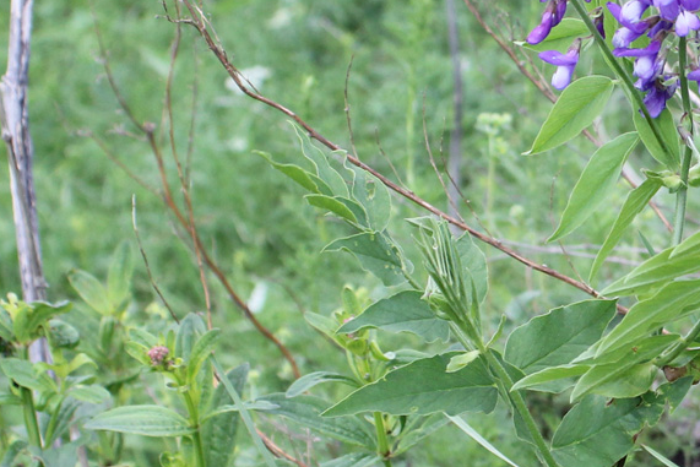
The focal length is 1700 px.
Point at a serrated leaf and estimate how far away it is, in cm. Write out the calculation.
Pixel: (424, 390)
Endpoints: (327, 410), (493, 383)
Size in the image = √((493 − 327)² + (410 − 383)²) = 168 px
Actual size ≈ 5.8 cm
Distance from the camera = focal length × actual size ÷ size in the image = 1700 × 5.8 ÷ 168 = 58.7 cm
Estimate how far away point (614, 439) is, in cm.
58.5
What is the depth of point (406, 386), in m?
0.585
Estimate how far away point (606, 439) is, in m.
0.587
